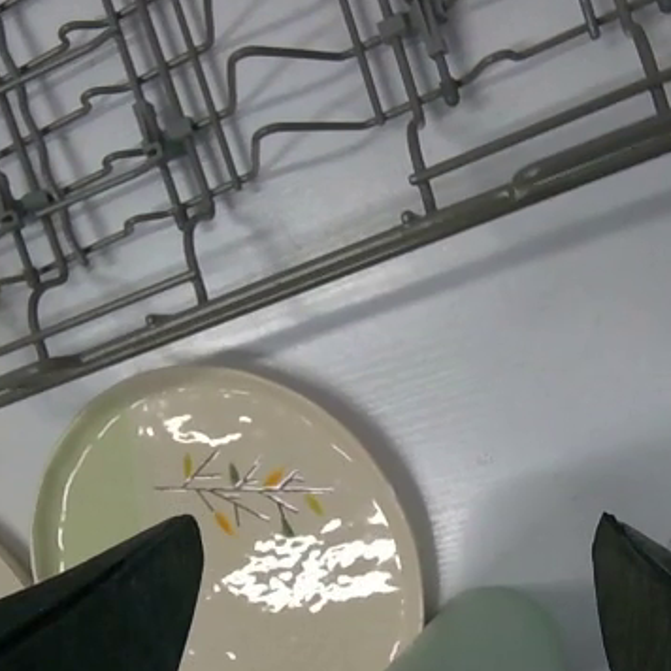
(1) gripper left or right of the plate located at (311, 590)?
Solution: right
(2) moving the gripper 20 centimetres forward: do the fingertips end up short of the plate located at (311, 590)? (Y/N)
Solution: N.
